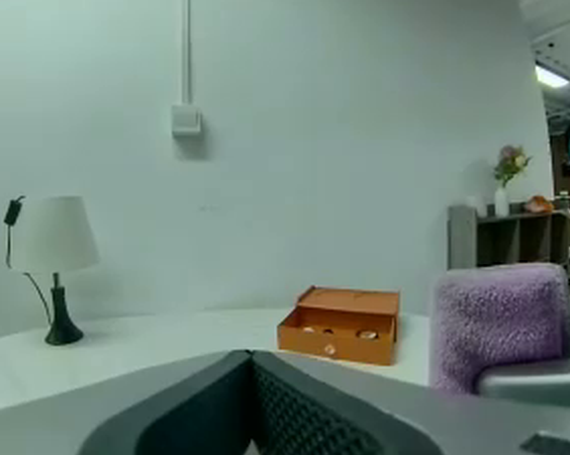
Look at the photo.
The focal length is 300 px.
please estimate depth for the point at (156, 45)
about 80.2 centimeters
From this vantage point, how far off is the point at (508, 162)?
about 112.7 centimeters
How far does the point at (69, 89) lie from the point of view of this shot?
about 72.6 centimeters
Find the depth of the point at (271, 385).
about 9.5 centimeters
